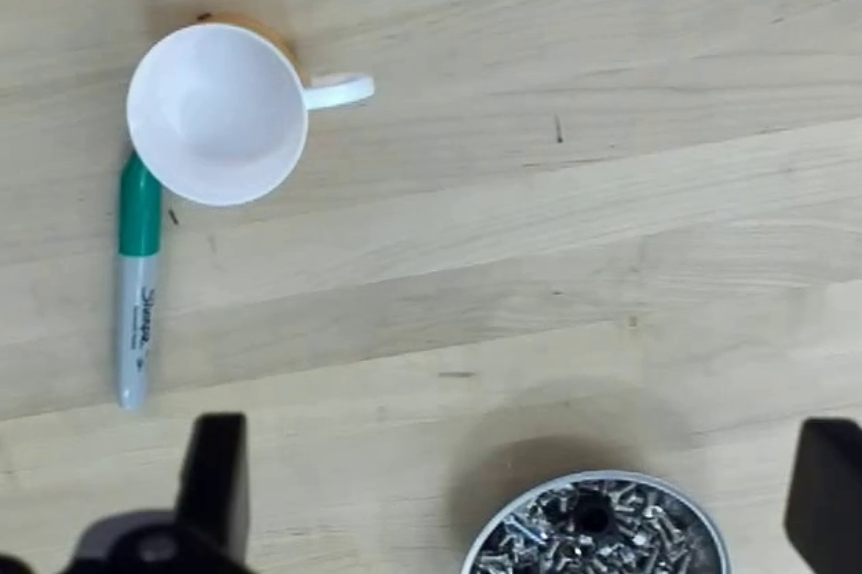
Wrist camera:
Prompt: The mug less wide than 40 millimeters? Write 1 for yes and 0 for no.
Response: 0

